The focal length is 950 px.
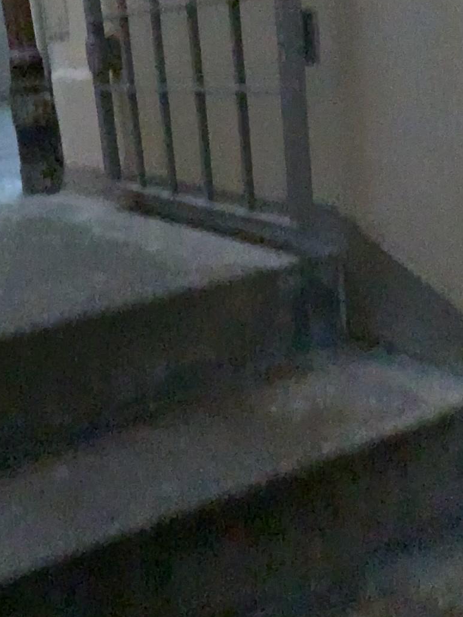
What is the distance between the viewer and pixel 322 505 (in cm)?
127

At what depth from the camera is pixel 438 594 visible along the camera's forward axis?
1.21 meters

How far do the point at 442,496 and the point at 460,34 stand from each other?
65 cm

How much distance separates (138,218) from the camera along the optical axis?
199 cm

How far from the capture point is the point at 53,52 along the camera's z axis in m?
2.38

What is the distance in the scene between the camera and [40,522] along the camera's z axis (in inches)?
43.2

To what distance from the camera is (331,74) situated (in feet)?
5.01

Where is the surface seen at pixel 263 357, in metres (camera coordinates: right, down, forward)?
(0.05, 0.08, 1.56)

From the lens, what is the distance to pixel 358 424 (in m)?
1.30

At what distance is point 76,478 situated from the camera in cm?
120

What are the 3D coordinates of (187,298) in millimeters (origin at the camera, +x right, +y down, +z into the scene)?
(-68, -15, 1473)

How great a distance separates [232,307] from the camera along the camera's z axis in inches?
60.1

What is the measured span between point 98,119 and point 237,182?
607 millimetres

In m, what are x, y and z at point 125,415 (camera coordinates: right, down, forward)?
(-0.16, 0.16, 1.39)

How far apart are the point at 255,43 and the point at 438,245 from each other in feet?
1.78
